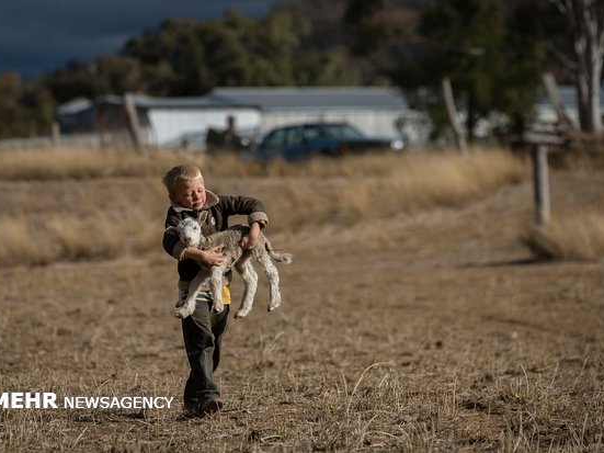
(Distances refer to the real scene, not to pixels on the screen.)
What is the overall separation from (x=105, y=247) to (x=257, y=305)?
633 centimetres

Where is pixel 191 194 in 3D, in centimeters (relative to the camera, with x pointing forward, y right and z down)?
(596, -58, -17)

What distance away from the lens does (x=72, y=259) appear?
18317 millimetres

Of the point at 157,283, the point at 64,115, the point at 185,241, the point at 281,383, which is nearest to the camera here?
the point at 185,241

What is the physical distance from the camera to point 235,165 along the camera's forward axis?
81.2ft

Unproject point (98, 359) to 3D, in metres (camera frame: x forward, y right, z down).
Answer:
(9.27, -1.66, 1.08)

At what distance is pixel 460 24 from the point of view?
109ft

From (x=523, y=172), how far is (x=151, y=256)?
8.51 metres

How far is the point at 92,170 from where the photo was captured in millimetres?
24227

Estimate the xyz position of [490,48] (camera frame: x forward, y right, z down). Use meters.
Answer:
(33.07, 5.47, -5.15)

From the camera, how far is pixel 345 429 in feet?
19.0

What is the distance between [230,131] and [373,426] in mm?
27089

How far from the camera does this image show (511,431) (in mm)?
5807

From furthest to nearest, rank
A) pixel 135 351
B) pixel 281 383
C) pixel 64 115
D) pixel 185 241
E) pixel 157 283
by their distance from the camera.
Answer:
1. pixel 64 115
2. pixel 157 283
3. pixel 135 351
4. pixel 281 383
5. pixel 185 241

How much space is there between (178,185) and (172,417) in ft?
4.27

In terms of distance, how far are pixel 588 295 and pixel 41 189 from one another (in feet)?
43.2

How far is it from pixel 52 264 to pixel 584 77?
1697cm

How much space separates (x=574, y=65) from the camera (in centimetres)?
3060

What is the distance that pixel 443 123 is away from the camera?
3573 centimetres

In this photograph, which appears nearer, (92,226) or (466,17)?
(92,226)

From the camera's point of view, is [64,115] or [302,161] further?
[64,115]

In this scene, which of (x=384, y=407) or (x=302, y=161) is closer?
(x=384, y=407)

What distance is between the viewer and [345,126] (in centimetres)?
2876
